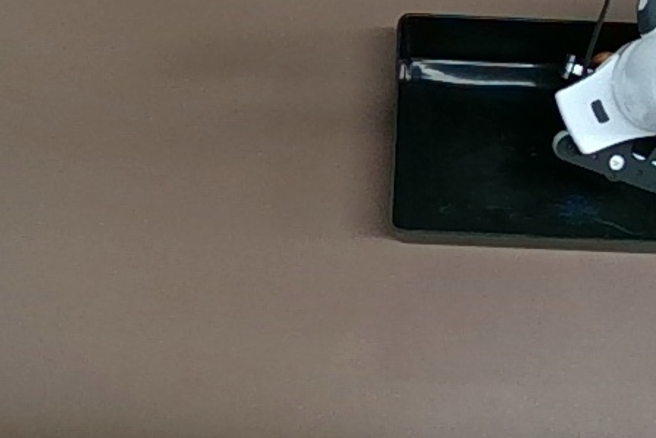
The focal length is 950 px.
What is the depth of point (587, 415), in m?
1.005
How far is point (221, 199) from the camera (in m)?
1.080
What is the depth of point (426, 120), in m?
1.108
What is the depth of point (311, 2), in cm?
116.1
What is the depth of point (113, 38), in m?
1.144
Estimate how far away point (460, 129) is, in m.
1.103
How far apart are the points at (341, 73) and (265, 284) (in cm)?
26.2
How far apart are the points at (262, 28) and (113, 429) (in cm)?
47.9
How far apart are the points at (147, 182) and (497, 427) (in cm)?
47.0
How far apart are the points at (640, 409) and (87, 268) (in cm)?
61.7
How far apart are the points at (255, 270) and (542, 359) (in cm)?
32.7
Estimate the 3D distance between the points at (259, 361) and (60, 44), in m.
0.447
